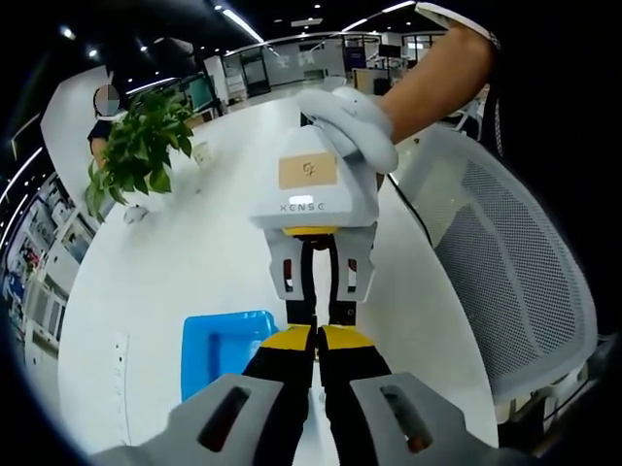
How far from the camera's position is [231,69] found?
13.498ft

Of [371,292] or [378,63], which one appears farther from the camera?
[378,63]

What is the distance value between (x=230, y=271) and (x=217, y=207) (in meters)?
0.201

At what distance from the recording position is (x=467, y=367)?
15.9cm

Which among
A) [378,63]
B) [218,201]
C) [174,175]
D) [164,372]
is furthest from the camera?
[378,63]

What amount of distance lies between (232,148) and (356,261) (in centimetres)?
73.9

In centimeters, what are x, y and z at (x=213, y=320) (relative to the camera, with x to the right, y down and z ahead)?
(-12.3, 10.4, 20.9)

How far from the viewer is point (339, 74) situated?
4737mm

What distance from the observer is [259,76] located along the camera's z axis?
451.0 cm

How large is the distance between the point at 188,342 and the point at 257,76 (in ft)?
21.582

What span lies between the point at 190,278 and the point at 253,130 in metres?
0.748

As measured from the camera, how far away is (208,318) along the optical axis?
8.18 inches

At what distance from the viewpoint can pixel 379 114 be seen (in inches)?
3.13

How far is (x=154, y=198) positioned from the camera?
0.518m

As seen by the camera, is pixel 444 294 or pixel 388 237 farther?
pixel 388 237

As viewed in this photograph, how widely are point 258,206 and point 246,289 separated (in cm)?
23.4

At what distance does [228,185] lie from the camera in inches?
19.72

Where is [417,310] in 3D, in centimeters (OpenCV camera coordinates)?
(13.2, 9.9, 23.0)

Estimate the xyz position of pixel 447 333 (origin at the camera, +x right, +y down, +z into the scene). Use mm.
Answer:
(167, 126, 198)

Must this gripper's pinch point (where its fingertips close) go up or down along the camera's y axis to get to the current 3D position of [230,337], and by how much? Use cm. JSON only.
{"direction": "down", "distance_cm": 8.2}

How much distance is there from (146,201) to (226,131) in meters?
0.615

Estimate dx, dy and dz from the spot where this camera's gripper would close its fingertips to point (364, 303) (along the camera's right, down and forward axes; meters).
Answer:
(0.060, 0.031, 0.135)

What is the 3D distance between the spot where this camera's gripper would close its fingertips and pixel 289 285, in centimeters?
5.7

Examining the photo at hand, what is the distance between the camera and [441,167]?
0.304 meters

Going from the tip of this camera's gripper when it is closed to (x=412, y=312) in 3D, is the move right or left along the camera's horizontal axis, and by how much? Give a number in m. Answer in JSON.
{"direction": "right", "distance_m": 0.121}

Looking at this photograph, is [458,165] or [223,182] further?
[223,182]

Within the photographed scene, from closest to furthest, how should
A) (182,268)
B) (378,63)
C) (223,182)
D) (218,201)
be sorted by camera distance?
(182,268), (218,201), (223,182), (378,63)
